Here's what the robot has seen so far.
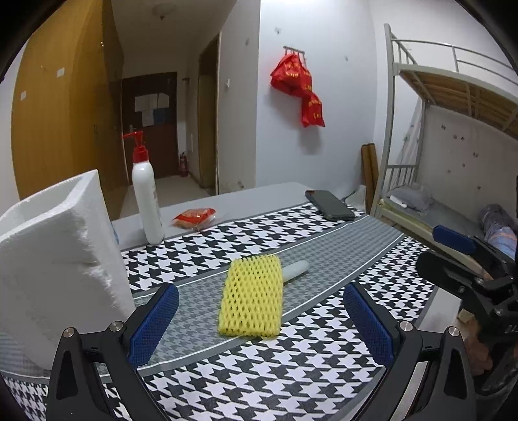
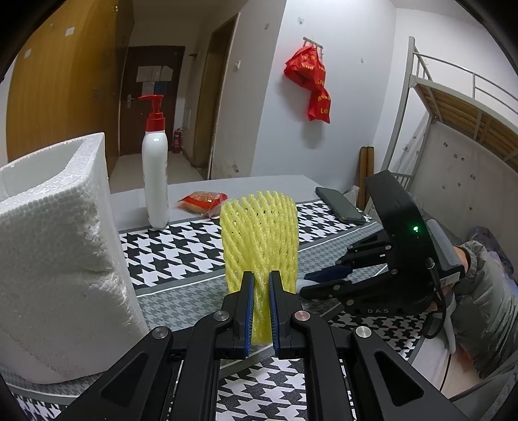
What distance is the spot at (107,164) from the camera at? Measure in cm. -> 185.1 centimetres.
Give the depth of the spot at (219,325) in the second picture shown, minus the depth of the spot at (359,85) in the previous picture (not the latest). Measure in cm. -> -141.7 centimetres.
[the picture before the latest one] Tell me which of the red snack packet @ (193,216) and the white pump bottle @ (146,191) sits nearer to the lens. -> The white pump bottle.
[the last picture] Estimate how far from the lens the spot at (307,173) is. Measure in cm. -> 168.4 centimetres.
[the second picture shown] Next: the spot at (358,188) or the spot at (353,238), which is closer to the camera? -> The spot at (353,238).
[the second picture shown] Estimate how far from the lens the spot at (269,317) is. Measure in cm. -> 11.7 centimetres.
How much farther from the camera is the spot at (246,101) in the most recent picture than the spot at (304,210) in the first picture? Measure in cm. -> 82.4 centimetres.
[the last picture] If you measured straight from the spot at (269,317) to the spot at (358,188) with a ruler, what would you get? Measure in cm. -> 224.1 centimetres.
